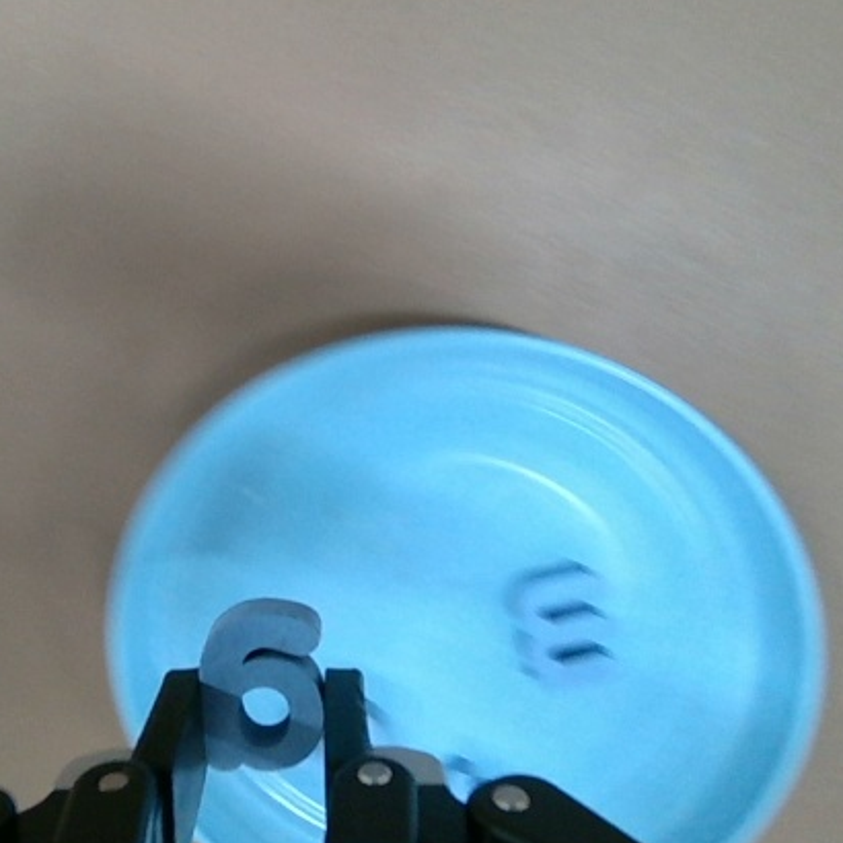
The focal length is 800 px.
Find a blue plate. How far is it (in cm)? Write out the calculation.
Location: (560, 576)
Edges: (150, 488), (824, 661)
Size in the image = sqrt((824 - 150)^2 + (661 - 488)^2) = 696 px
Real size: about 18.7 cm
Distance from the camera = focal length * real size / size in the image = 800 * 18.7 / 696 = 21.5 cm
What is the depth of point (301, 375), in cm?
21.1
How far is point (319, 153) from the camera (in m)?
0.220
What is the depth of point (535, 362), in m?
0.211
